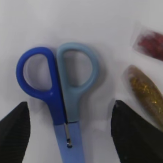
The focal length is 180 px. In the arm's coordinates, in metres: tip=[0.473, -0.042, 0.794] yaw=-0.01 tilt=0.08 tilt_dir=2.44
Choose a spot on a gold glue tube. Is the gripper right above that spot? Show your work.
Gold glue tube: at (154, 104)
Where the gripper would land: (69, 106)
Offset right in the picture ≈ 0.053 m
Offset up in the picture ≈ 0.007 m
Picture right, in the arm's axes = (cos(yaw), sin(yaw)) = (cos(-0.01), sin(-0.01)) = (1.000, -0.010)
Picture up, in the arm's axes = (-sin(yaw), cos(yaw)) = (0.010, 1.000)
Move = offset right × picture right + offset up × picture up = 0.053 × (1.000, -0.010) + 0.007 × (0.010, 1.000) = (0.053, 0.006) m
Target = tip + move = (0.473, -0.042) + (0.053, 0.006) = (0.526, -0.036) m
Length of the move = √(0.053² + 0.006²) = 0.053 m
Lined up (within 0.02 m)? 0.053 ≥ 0.02, so no
